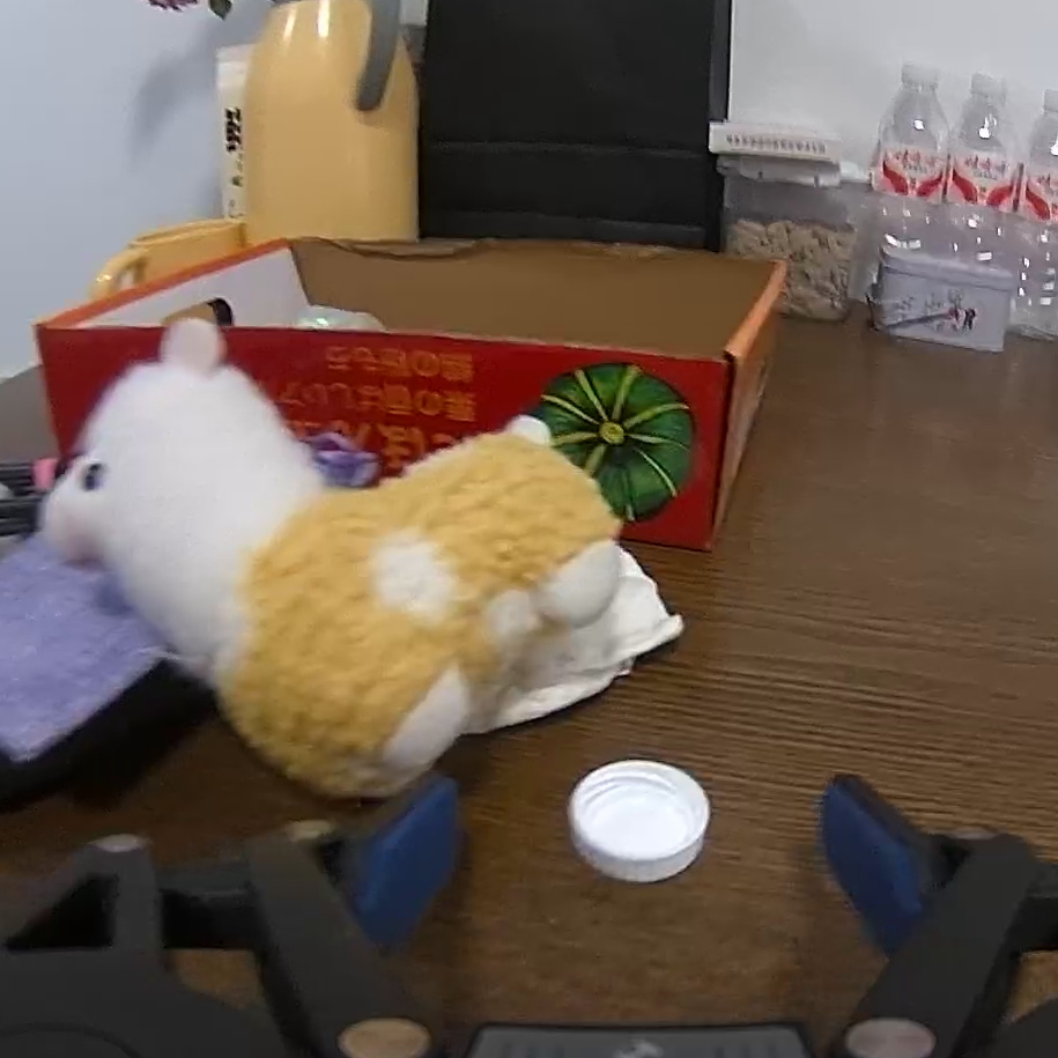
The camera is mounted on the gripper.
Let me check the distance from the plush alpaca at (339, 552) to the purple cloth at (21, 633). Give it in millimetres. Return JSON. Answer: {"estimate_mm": 104}
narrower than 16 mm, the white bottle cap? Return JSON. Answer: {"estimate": false}
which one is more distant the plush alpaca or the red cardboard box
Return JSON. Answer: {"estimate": "red cardboard box"}
